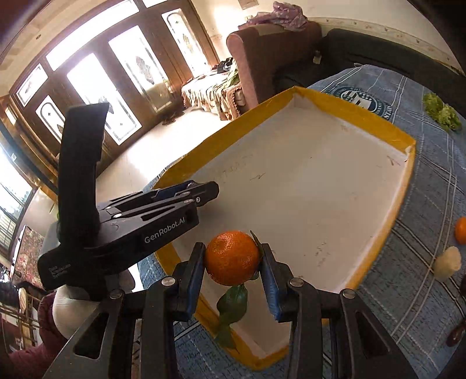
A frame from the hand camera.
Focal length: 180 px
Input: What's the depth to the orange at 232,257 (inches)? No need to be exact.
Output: 4
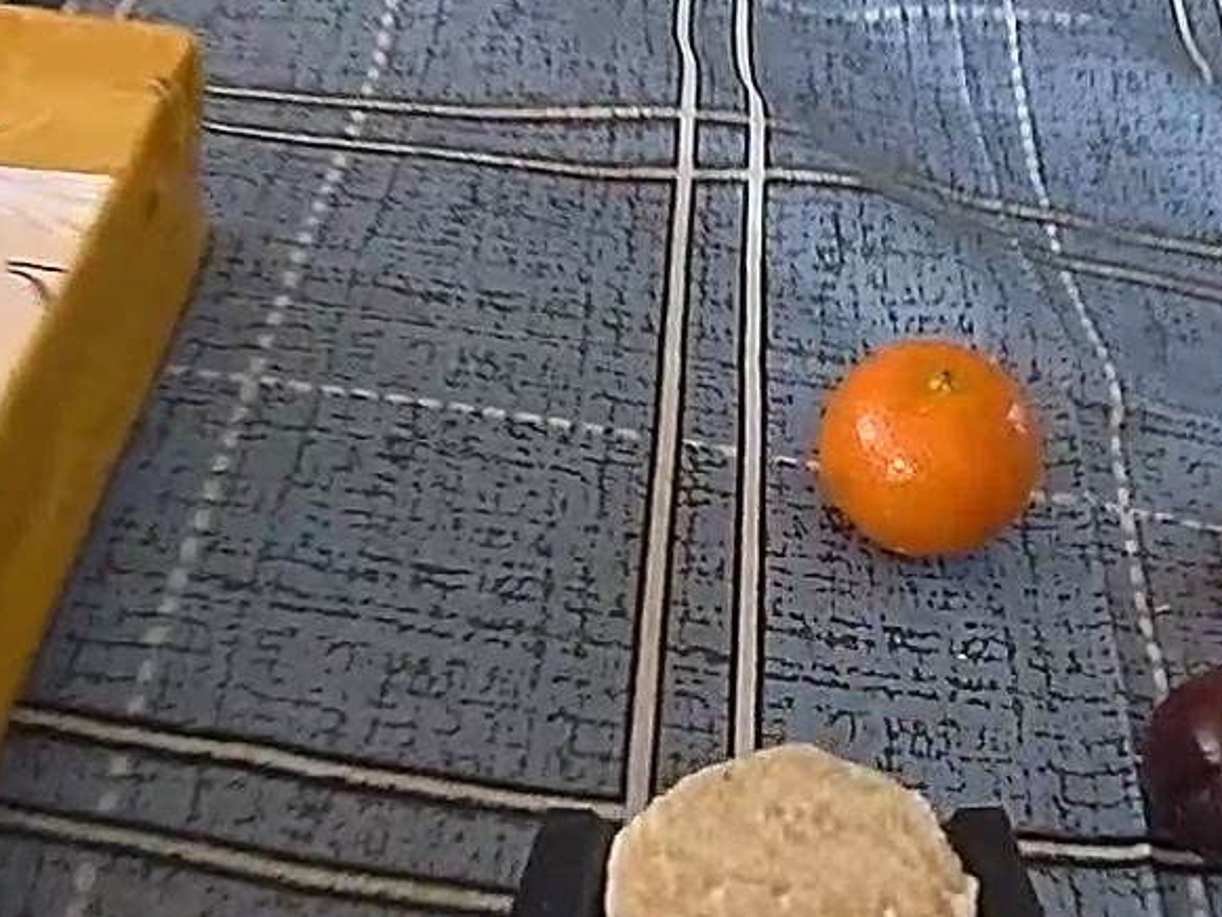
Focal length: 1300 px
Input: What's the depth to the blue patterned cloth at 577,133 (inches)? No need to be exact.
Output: 10
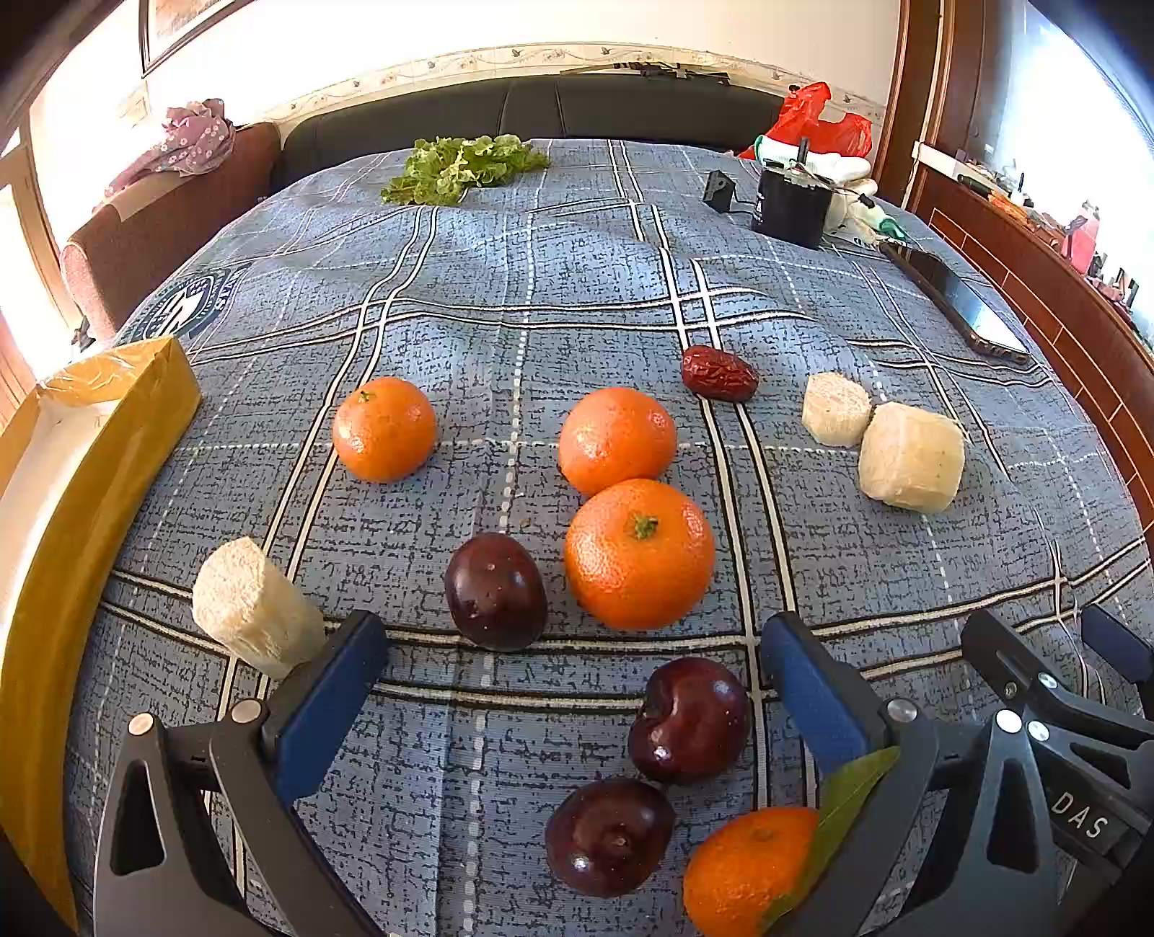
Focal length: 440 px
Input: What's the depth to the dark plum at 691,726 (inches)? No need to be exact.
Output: 3
